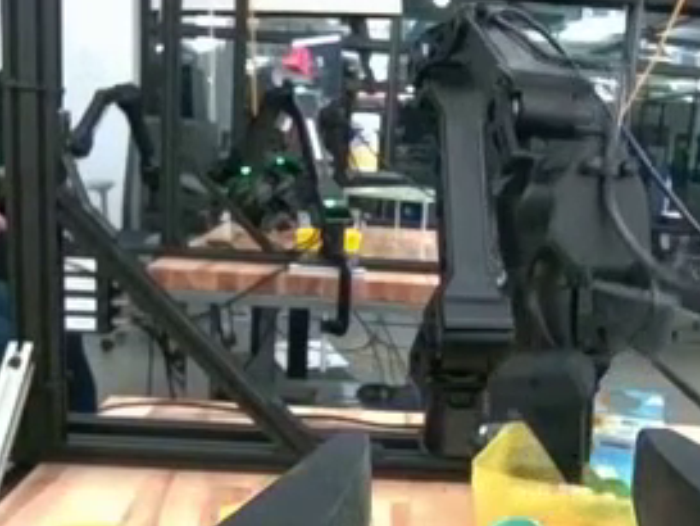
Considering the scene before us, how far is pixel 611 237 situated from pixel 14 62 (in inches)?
18.60

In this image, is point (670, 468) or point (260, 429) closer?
point (670, 468)

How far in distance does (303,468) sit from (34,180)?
0.656m

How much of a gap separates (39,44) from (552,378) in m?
0.465

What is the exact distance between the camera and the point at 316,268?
174.1 cm

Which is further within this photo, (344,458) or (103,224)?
(103,224)

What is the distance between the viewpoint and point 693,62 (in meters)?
3.829

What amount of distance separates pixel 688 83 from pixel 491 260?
3555 mm

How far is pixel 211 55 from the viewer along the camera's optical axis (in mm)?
3097

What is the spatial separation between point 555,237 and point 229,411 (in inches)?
17.60

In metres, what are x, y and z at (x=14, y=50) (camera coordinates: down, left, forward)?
(-0.160, 0.253, 0.680)

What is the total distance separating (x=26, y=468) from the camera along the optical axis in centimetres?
72.4

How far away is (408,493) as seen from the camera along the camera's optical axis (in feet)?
2.298

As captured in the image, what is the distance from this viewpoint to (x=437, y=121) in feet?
2.487

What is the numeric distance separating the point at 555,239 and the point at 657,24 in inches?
143.68

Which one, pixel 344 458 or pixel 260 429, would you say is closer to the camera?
pixel 344 458

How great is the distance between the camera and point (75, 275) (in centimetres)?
75.0

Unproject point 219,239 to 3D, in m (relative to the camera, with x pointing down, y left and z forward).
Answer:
(-0.048, 0.289, 1.948)

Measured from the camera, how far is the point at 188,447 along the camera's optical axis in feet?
2.415

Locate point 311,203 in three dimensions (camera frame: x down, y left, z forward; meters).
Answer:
(-0.121, 0.074, 1.793)

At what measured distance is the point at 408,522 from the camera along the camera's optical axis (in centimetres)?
64.5
